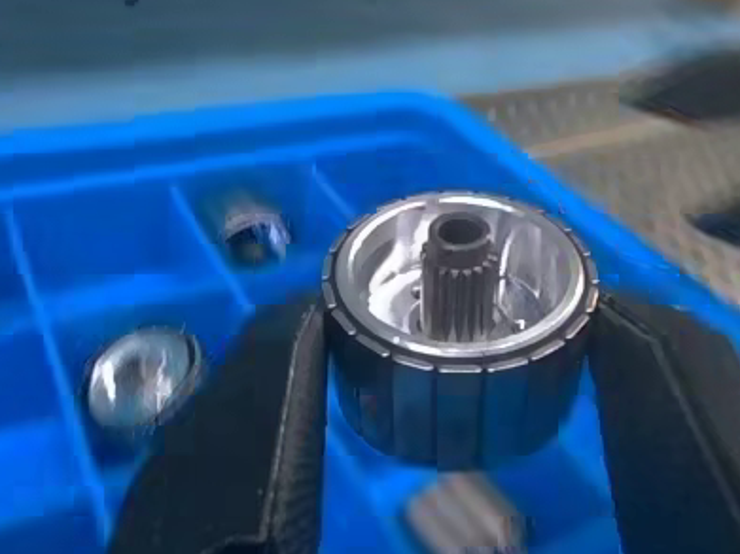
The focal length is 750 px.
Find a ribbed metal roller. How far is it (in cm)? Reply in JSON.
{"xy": [462, 292], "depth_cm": 9.7}
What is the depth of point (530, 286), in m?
0.103
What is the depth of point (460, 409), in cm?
9.2
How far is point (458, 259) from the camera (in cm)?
9.6
